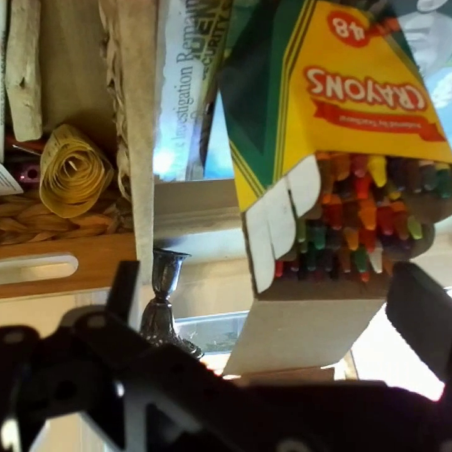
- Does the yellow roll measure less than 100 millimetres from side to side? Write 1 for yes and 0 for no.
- 1
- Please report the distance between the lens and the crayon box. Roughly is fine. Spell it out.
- One hundred eighty-one millimetres.
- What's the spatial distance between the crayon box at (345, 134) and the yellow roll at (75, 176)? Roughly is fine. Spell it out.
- Two hundred twenty-four millimetres.
